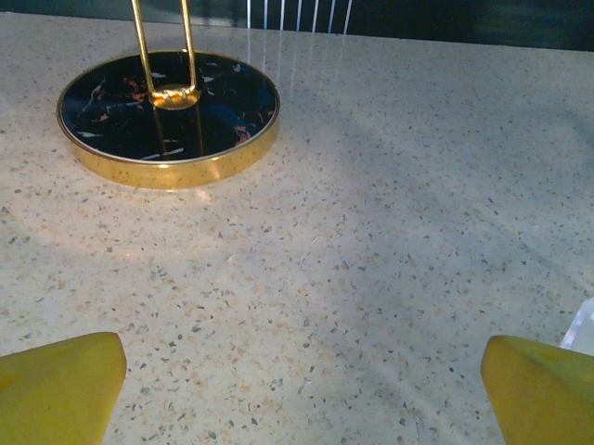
What's the depth to the point at <484, 335>? Round it. Reply in plain English.
18cm from the camera.
Check which of the point at <303, 303> and the point at <3, 165> is farther from the camera. Reply in plain English.
The point at <3, 165> is the farther one.
Quick one: depth of the point at <535, 271>? Round it. Reply in plain English.
Depth: 21cm.
Looking at this photo, what's the depth of the point at <304, 184>? Round it. Reply in plain English.
Somewhere near 25cm.
For this image, is the point at <385, 218> less than 50cm away from the camera? (yes/no)
yes
From where this photo was taken, how far away is the point at <371, 19>? Round it. Reply in plain English.
41cm.
Determine the distance from the point at <484, 335> to the point at <371, 19>. Round it. Reply in plain English.
I get 37cm.
